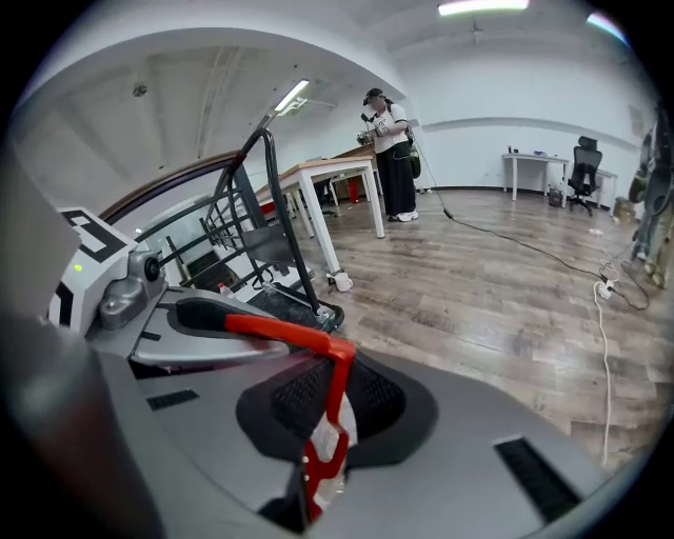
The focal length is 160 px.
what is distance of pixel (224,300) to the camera It's about 5.0 inches away.
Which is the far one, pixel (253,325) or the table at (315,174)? The table at (315,174) is further away.
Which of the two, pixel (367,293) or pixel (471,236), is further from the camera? The farther one is pixel (471,236).
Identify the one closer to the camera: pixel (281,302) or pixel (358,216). Pixel (281,302) is closer.
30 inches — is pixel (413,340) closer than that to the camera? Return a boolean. True
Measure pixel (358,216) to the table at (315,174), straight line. Best guess: 75.3 inches.
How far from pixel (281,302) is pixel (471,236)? I get 60.4 inches.
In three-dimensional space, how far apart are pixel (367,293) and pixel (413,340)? Somewhere around 15.4 inches.
